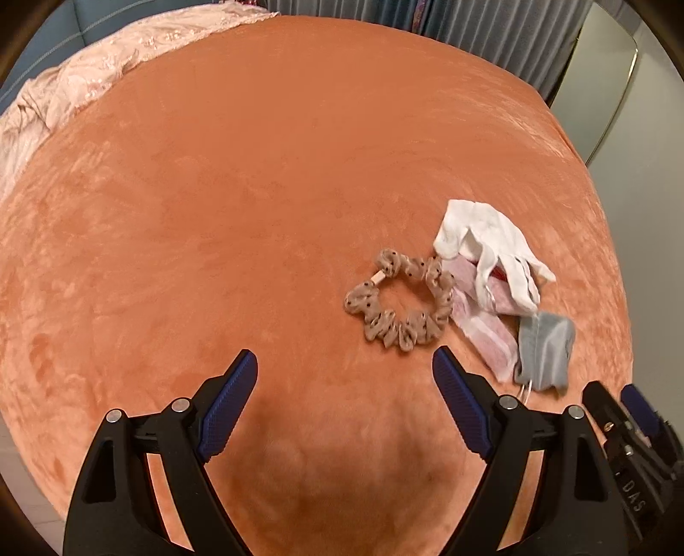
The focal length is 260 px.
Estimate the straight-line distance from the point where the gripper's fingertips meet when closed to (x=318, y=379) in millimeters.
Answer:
43

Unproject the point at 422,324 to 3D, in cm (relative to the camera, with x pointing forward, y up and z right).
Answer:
(16.9, -3.1, 5.4)

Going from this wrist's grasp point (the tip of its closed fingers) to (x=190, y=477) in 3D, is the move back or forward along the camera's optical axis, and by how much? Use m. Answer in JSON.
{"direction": "back", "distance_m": 0.088}

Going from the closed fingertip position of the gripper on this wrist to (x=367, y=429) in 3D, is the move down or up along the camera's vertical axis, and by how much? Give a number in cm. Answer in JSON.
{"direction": "down", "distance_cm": 6.0}

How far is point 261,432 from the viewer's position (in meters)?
0.138

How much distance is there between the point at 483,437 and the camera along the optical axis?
61mm

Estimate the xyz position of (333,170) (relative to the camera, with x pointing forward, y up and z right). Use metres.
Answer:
(0.245, 0.106, -0.009)

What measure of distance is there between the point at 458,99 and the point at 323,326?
0.493m

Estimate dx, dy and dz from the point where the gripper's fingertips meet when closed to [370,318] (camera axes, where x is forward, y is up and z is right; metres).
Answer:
(0.040, 0.008, 0.018)

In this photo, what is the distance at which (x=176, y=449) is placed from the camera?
5.0cm

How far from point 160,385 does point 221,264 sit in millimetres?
103

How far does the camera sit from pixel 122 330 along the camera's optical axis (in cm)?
15.0

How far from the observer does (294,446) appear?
13.6cm

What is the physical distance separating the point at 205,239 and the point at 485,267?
23.0cm

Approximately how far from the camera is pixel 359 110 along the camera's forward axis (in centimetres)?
31.0

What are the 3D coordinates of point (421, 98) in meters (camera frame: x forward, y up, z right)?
(0.360, 0.307, 0.134)

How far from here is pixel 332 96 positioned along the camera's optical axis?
32.8cm

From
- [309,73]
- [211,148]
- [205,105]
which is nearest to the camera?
[211,148]

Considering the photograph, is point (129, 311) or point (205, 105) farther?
point (205, 105)

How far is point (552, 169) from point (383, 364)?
46.2 centimetres

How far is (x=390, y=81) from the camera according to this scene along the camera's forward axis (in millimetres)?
382

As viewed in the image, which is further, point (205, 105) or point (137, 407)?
point (205, 105)

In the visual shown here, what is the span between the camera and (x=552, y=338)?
171 mm

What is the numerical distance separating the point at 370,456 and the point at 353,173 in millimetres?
241

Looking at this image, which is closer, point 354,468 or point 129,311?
point 354,468

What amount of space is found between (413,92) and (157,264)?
1.517 ft

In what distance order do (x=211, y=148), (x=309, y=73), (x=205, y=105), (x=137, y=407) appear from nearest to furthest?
(x=137, y=407) < (x=211, y=148) < (x=205, y=105) < (x=309, y=73)
